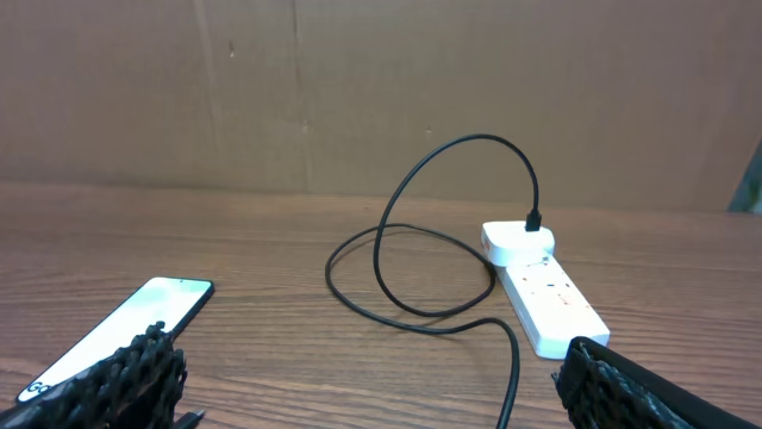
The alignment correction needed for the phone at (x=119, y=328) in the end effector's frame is 23 centimeters to the left and 17 centimeters down.
